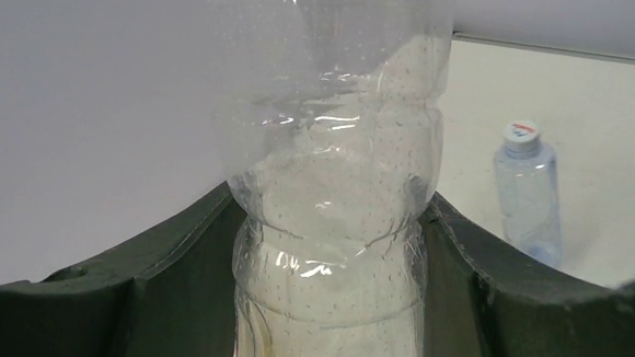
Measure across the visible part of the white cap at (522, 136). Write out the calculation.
Real size ≈ 3.0 cm
Edges: (505, 136), (540, 136)
Size in pixels = 540 - 505 = 35 px
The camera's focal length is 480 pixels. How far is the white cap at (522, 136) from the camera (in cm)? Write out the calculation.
Depth = focal length · real size / size in pixels = 480 · 3.0 / 35 = 41.1 cm
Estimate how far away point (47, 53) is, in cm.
58.0
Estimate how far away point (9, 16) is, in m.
0.54
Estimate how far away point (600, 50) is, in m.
0.85
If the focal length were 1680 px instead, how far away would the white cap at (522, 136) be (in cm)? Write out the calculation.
Depth = focal length · real size / size in pixels = 1680 · 3.0 / 35 = 144.0 cm
